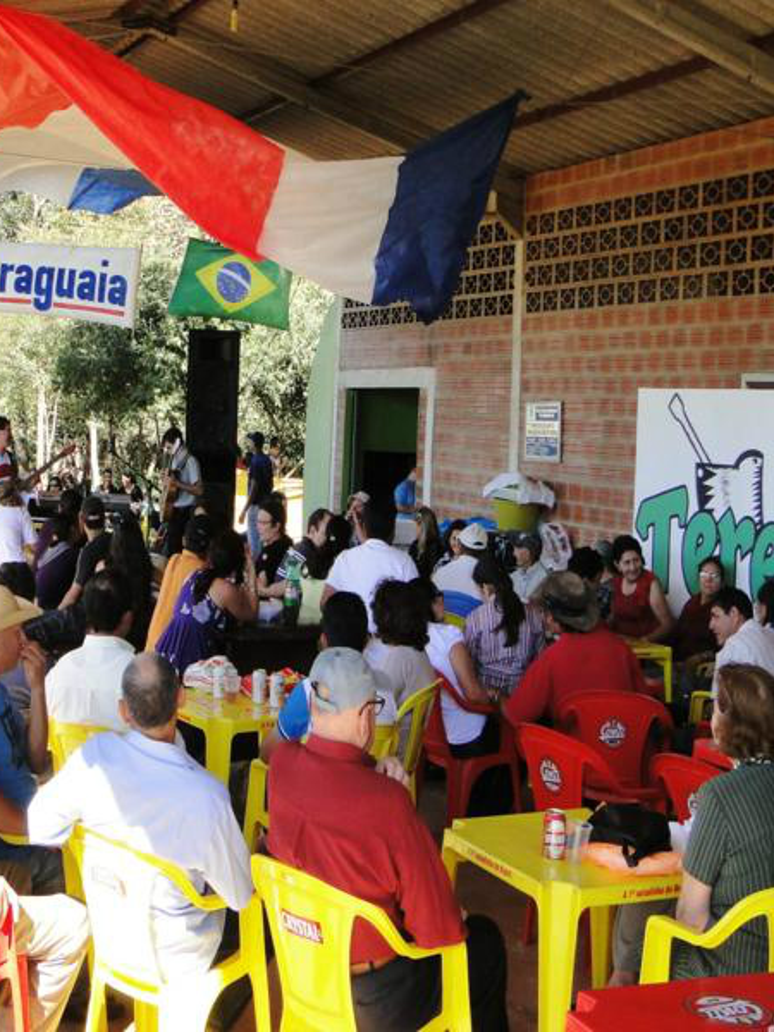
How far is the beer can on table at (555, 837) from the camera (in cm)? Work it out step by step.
Edge pixels: (556, 809), (554, 860)
Real size ≈ 12.9 cm
Apparent size = √((556 − 554)² + (860 − 809)²) = 51 px
Focal length ≈ 1280 px
Distance from the camera = focal length × real size ÷ apparent size = 1280 × 12.9 ÷ 51 = 323.8 cm
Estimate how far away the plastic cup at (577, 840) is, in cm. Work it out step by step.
Edge pixels: (582, 820), (574, 860)
Real size ≈ 10.6 cm
Apparent size = √((582 − 574)² + (860 − 820)²) = 41 px
Distance from the camera = focal length × real size ÷ apparent size = 1280 × 10.6 ÷ 41 = 330.9 cm
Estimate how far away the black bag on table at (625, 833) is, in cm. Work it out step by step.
Edge pixels: (589, 835), (670, 835)
Real size ≈ 20.6 cm
Apparent size = 670 − 589 = 81 px
Distance from the camera = focal length × real size ÷ apparent size = 1280 × 20.6 ÷ 81 = 325.5 cm
